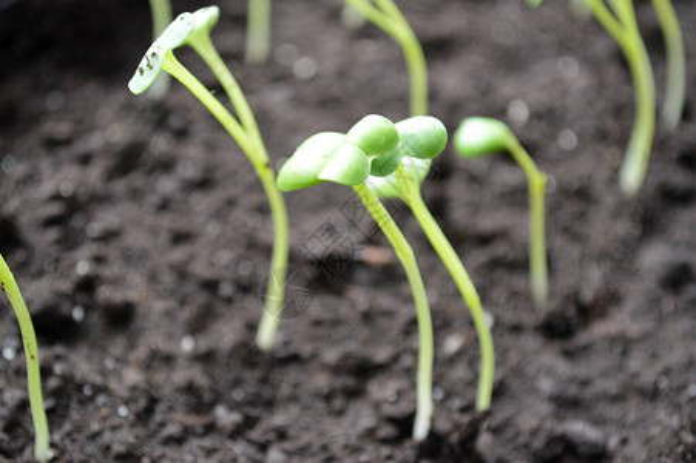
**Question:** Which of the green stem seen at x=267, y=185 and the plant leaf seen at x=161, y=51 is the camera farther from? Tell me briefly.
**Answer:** The farther one is the green stem.

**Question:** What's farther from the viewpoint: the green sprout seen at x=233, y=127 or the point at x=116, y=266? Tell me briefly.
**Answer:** The point at x=116, y=266 sits farther back.

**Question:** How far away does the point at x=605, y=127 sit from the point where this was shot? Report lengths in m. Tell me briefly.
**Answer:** It's 0.219m away.

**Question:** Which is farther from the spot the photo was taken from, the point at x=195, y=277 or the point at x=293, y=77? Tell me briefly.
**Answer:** The point at x=293, y=77 is the farther one.

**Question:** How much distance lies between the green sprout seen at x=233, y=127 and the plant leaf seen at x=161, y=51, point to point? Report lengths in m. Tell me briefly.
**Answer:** My estimate is 0.022m.

